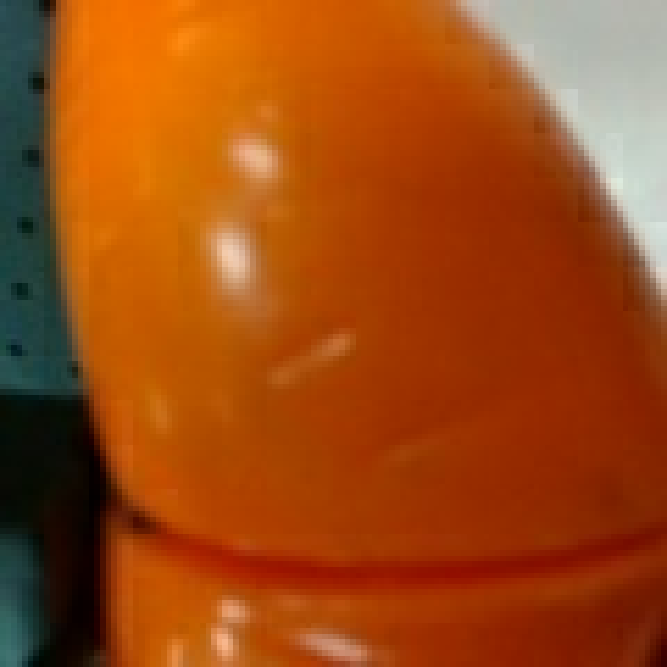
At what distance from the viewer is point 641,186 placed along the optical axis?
205mm
